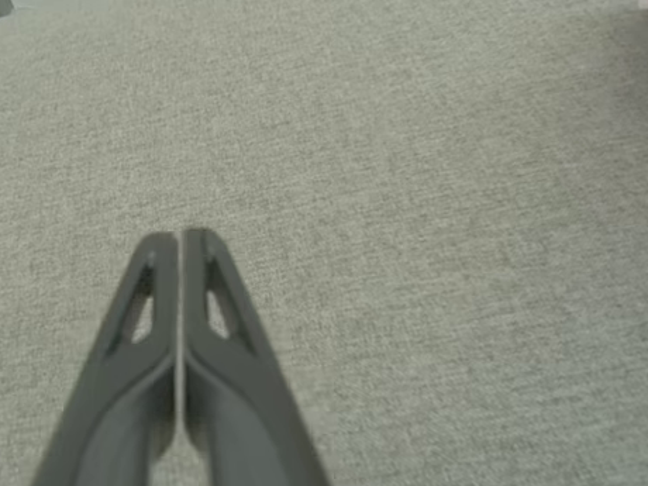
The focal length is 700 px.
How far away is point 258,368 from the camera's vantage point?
0.079m

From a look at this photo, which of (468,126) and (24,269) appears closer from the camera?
(24,269)

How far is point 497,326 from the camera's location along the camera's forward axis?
0.189 m

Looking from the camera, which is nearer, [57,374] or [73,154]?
[57,374]

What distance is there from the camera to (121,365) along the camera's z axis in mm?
77

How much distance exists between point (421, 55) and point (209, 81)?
0.081 m

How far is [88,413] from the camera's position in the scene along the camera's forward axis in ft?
0.229

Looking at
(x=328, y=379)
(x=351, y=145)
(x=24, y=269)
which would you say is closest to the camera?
(x=328, y=379)

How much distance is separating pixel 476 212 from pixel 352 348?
0.057 meters

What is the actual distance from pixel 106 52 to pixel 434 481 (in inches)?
9.23

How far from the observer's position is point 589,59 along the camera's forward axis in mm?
259

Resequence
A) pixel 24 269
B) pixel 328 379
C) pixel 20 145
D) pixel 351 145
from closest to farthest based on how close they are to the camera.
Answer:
pixel 328 379 < pixel 24 269 < pixel 351 145 < pixel 20 145

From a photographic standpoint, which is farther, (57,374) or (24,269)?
(24,269)

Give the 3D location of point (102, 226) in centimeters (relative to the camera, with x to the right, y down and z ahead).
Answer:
(-7.3, -0.5, 22.2)

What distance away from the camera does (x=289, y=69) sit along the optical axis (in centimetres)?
27.4

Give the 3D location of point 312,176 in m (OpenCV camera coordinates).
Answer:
(-0.004, -0.021, 0.229)

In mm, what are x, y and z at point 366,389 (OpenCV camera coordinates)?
(9, 35, 179)

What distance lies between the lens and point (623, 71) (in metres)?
0.253

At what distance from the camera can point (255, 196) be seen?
0.225 m

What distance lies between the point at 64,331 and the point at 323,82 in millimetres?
134

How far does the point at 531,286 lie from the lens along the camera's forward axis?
0.644ft

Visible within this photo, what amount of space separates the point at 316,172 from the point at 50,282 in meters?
0.093

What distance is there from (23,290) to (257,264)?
0.074m
